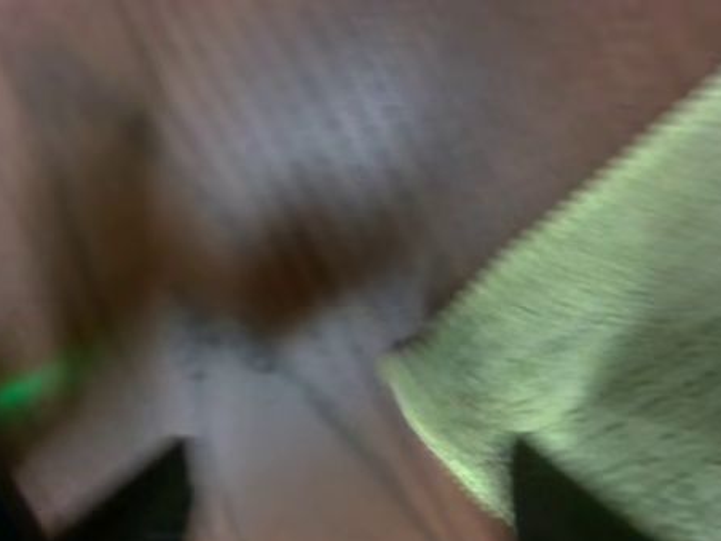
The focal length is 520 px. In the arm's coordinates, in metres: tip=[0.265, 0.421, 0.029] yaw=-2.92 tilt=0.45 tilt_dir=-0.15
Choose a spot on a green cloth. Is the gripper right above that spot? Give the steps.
Green cloth: at (643, 345)
Spot straight below the gripper: (404, 391)
Error right in the image ≈ 0.049 m
Error up in the image ≈ 0.021 m
Image right, in the arm's axes = (cos(yaw), sin(yaw)) = (cos(-2.92), sin(-2.92)) = (-0.976, -0.220)
Image up, in the arm's axes = (-sin(yaw), cos(yaw)) = (0.220, -0.976)
Move = error right × image right + error up × image up = 0.049 × (-0.976, -0.220) + 0.021 × (0.220, -0.976) = (-0.043, -0.031) m
Goal = tip + move = (0.265, 0.421) + (-0.043, -0.031) = (0.222, 0.390) m
Distance to move = √((-0.043)² + (-0.031)²) = 0.053 m
Lined up (within 0.02 m)? 0.053 ≥ 0.02, so no
